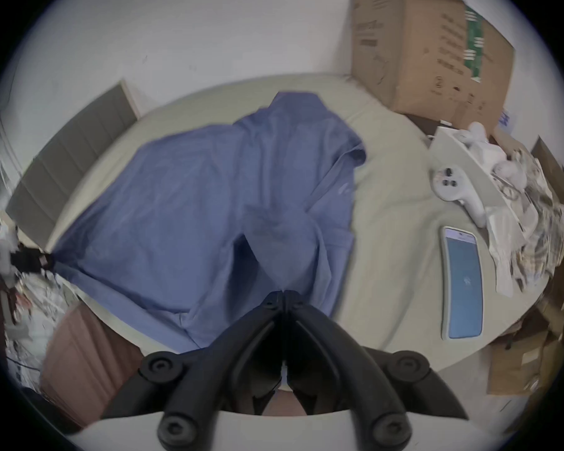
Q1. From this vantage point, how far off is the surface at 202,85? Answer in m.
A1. Around 0.814 m

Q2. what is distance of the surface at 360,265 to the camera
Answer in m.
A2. Around 0.178 m

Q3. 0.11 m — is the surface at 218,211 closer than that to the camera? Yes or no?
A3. No

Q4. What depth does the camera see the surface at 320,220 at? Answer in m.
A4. Around 0.208 m

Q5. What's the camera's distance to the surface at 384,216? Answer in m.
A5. Around 0.208 m

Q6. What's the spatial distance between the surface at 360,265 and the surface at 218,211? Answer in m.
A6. Around 0.190 m

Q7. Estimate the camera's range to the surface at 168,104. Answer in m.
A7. Around 0.814 m

